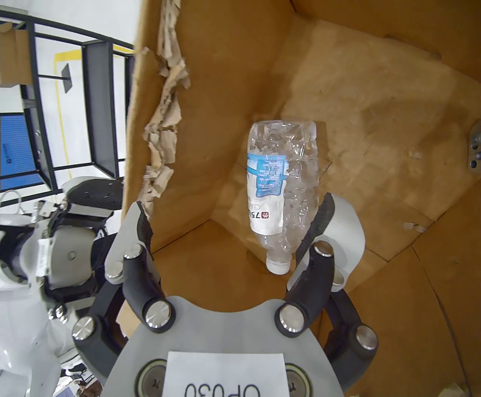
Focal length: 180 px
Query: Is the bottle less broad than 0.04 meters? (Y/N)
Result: N
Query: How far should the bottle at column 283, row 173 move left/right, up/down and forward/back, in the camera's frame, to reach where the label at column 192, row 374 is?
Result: Left: 0.06 meters, down: 0.07 meters and back: 0.14 meters
